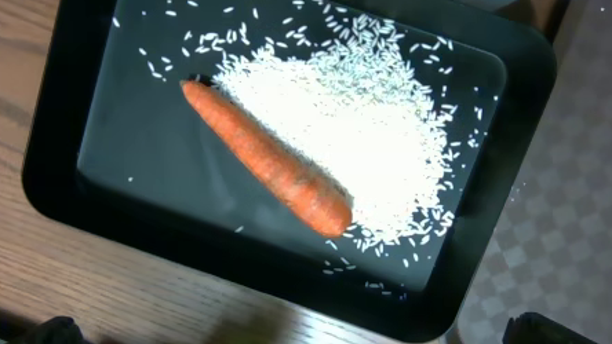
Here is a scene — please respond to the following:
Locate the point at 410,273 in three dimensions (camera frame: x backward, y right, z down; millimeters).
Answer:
(-294, 68, 66)

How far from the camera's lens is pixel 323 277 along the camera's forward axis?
297 mm

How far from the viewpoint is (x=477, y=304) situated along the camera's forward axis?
29.0cm

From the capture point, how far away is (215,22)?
281 millimetres

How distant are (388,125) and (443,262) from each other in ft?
0.308

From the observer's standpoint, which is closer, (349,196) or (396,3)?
(396,3)

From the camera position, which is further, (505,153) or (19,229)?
(19,229)

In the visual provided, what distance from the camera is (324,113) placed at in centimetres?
28.4

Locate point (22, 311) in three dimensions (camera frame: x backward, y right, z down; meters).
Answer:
(-0.316, -0.208, 0.103)

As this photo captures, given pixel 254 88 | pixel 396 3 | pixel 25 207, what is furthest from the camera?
pixel 25 207

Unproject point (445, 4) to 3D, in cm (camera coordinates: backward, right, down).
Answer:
(-25.3, 7.8, -9.3)

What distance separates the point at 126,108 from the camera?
0.958 feet

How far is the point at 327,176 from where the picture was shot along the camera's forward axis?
28.9cm

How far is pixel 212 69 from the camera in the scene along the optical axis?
0.285m

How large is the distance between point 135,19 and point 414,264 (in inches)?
9.43

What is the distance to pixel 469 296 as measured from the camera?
289 mm

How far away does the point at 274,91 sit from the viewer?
0.284 metres

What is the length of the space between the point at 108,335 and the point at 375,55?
26.7 cm

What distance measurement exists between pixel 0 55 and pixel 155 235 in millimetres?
161

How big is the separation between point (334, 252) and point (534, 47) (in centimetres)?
16.8

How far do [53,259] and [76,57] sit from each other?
0.471 ft

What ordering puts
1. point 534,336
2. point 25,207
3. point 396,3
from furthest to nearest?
point 25,207 > point 396,3 > point 534,336

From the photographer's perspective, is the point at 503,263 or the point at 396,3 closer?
the point at 396,3
